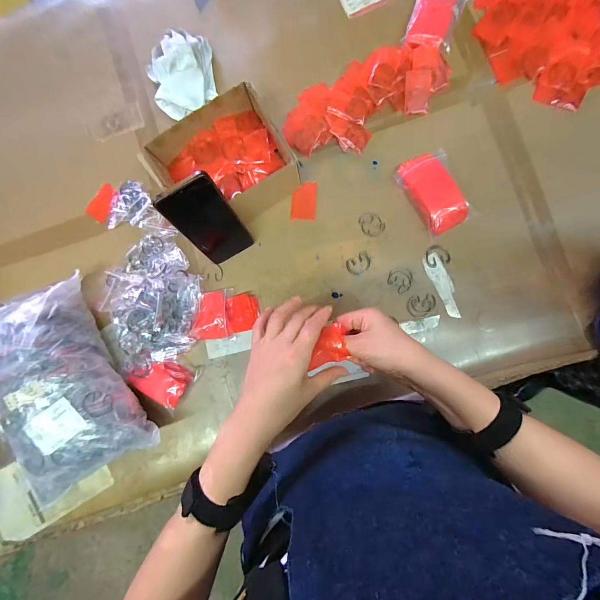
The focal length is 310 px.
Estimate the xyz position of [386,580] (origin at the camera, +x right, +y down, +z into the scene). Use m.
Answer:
(0.040, 0.129, 0.144)

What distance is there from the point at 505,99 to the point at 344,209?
315mm

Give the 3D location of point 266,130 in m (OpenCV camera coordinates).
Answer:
(-0.053, -0.263, 0.486)

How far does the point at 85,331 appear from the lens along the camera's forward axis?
479 mm

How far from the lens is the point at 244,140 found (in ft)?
1.583

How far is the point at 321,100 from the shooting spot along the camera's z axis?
0.518 metres

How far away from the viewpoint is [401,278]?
19.94 inches

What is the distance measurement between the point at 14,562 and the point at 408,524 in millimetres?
2011

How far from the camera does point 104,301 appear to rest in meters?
0.532

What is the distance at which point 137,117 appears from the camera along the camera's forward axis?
56.0 cm

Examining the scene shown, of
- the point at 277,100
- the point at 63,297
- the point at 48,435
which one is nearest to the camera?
the point at 48,435

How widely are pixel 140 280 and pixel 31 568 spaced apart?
5.498 ft

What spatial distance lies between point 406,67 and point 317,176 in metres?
0.222

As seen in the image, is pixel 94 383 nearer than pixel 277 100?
Yes

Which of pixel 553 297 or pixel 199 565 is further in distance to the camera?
pixel 553 297

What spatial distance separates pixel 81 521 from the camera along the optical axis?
51.5 cm

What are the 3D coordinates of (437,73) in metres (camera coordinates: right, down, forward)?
(0.223, -0.365, 0.504)

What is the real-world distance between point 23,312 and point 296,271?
407 mm

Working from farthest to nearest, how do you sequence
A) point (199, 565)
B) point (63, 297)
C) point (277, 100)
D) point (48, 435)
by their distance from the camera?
point (277, 100)
point (63, 297)
point (48, 435)
point (199, 565)

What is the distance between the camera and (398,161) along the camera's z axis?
0.514 meters

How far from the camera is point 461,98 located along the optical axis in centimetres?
51.3

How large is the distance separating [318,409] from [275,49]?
0.612m

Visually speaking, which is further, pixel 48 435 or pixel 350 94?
pixel 350 94
